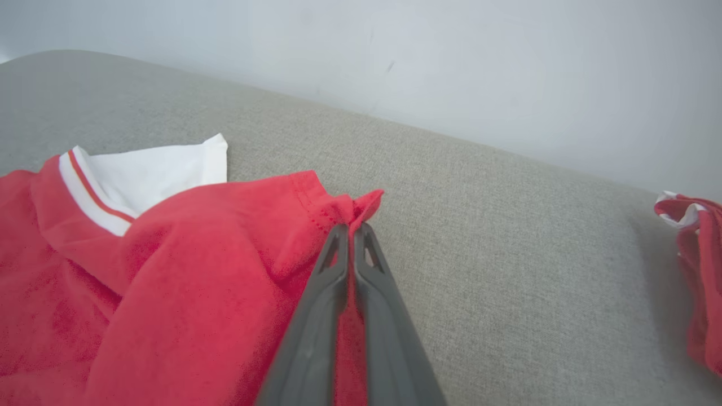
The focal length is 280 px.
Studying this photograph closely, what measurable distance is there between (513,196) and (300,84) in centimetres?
39.2

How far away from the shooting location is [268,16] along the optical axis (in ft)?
1.34

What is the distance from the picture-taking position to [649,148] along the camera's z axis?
0.36 meters

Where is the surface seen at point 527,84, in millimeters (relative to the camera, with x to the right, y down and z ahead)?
(225, -187, 360)

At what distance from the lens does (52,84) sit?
0.31 meters

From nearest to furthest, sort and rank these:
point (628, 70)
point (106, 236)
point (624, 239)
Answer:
1. point (106, 236)
2. point (624, 239)
3. point (628, 70)

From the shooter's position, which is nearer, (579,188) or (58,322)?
(58,322)

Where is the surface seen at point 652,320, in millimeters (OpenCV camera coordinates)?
(196, 64, 172)

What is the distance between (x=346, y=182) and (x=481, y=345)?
0.490 feet

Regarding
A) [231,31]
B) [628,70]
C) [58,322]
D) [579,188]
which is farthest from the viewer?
[231,31]

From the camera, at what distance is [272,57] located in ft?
1.48

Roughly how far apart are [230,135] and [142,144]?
0.239 ft

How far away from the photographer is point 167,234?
0.13 m

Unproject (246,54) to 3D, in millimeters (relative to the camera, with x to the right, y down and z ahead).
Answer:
(-190, -289, 461)

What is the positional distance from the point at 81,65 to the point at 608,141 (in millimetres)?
730

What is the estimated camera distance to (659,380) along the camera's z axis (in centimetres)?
14.9

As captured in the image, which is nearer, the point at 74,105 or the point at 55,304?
the point at 55,304

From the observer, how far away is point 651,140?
0.35m

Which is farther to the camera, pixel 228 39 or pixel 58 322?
pixel 228 39

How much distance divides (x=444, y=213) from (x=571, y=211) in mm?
120

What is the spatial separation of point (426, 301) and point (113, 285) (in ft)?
0.56

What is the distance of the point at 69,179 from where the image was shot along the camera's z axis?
185mm

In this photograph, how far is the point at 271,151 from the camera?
0.24 metres
